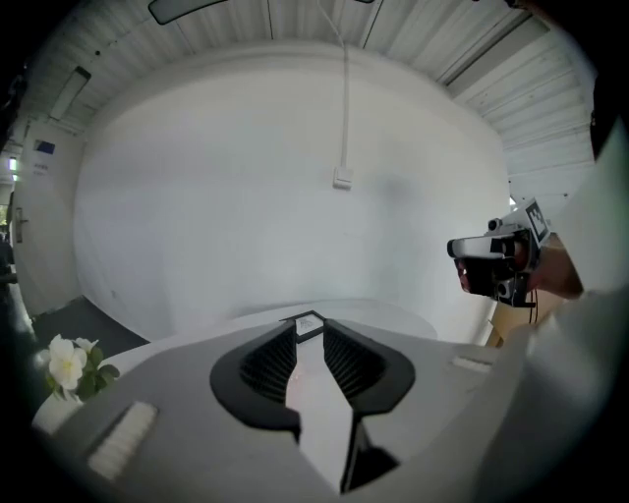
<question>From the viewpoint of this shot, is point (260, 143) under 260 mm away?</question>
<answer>no</answer>
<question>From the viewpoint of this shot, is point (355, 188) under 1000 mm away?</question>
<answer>yes</answer>
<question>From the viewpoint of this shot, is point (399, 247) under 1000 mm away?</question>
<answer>yes</answer>
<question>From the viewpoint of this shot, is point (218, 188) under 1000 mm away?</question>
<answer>yes</answer>
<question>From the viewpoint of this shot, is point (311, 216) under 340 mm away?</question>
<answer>no</answer>
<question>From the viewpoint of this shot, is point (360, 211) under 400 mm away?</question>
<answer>no</answer>
